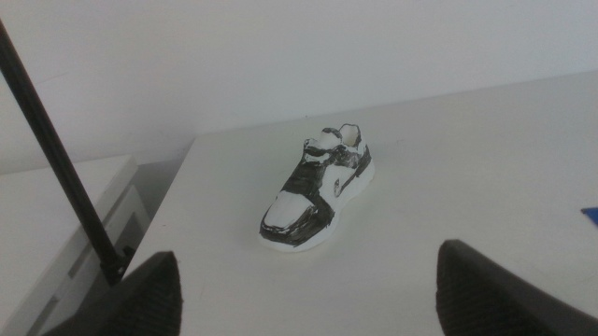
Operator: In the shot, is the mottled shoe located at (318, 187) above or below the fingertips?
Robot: above
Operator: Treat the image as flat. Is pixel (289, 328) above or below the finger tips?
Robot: below
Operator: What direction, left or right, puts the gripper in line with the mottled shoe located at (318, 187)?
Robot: right
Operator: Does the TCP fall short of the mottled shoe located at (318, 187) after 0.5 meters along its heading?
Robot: no
